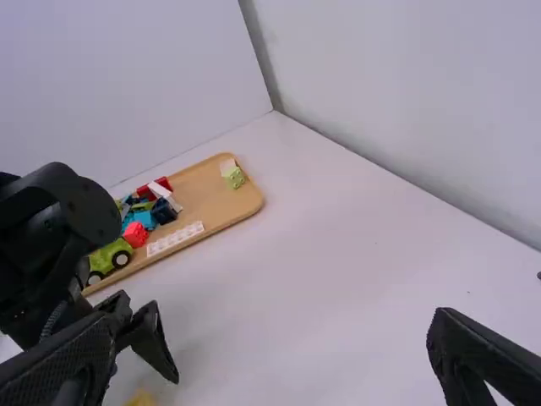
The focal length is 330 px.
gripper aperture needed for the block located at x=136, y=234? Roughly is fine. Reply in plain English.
Edge to edge, the block located at x=136, y=234 spans 41 mm.

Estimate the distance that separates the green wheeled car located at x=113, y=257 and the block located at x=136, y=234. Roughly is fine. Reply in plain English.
The distance from the green wheeled car located at x=113, y=257 to the block located at x=136, y=234 is 51 mm.

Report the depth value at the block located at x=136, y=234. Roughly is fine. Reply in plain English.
The distance between the lens and the block located at x=136, y=234 is 543 mm.

